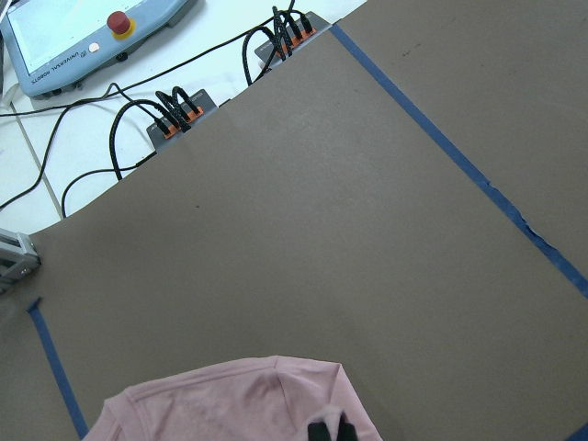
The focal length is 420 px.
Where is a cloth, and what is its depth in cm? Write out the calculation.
Location: (248, 399)
Opposite edges: (111, 398), (357, 398)
Apparent span = 357 - 111 = 246 px
Physical span: about 20.8 cm
Distance = focal length * physical span / apparent span = 420 * 20.8 / 246 = 35.5 cm
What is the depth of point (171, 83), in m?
0.579
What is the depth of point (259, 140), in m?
0.414
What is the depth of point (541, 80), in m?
0.373
